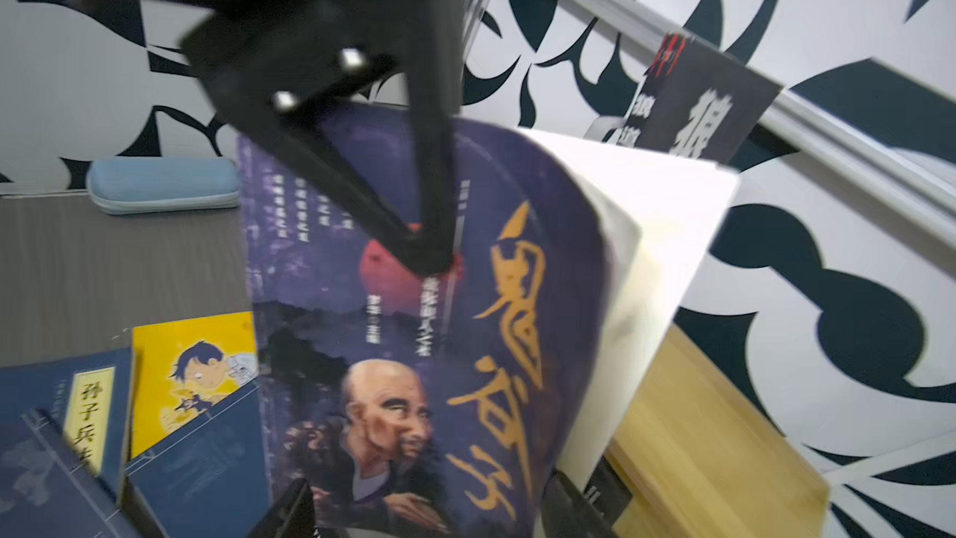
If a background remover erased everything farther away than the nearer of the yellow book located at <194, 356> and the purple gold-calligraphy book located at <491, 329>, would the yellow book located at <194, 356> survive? no
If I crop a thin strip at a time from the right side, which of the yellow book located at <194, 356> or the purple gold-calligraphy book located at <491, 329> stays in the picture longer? the yellow book
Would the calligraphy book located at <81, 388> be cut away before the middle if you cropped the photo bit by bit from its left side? yes
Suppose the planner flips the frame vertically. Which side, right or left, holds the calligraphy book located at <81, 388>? left
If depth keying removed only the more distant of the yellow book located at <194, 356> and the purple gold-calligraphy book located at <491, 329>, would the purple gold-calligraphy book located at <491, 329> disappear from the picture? no
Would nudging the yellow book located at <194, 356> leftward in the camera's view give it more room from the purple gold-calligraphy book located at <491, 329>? yes
